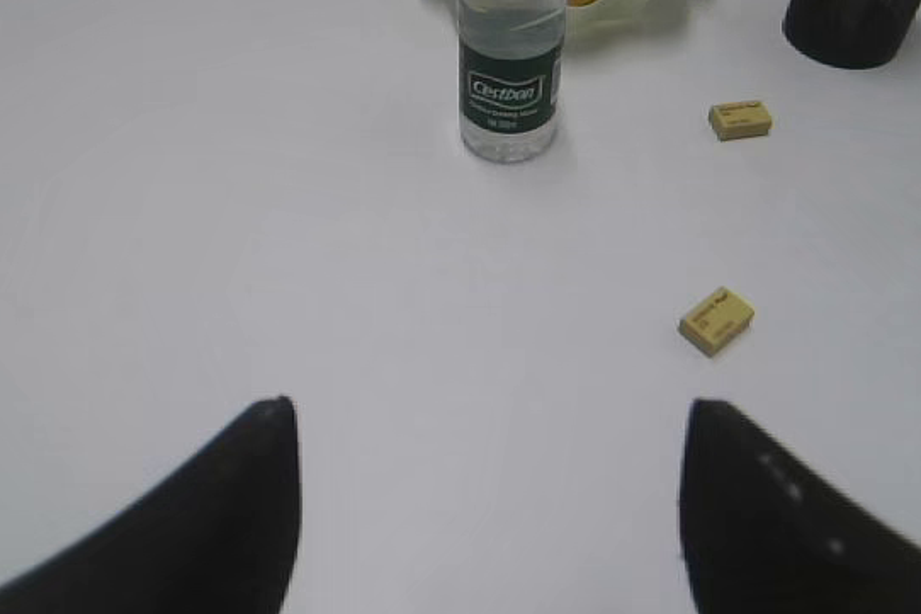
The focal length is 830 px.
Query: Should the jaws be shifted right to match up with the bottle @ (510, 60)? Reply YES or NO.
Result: YES
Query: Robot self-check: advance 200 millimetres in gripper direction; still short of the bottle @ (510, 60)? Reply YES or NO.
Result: YES
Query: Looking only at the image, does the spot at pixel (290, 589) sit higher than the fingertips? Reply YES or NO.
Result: NO
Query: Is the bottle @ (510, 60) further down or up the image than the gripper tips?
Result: up
